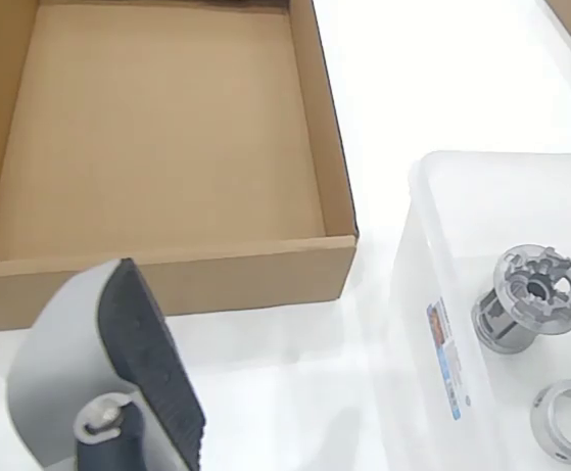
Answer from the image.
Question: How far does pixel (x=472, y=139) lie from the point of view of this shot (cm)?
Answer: Approximately 40.3 cm.

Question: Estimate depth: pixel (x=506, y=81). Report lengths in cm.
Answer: It's roughly 44.3 cm from the lens.

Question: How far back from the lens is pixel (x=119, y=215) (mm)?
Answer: 340 mm, roughly.

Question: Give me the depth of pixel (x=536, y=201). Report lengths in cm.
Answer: It's 30.1 cm away.

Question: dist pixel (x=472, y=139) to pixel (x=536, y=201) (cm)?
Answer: Roughly 11.8 cm.

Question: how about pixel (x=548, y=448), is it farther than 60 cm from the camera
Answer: No.

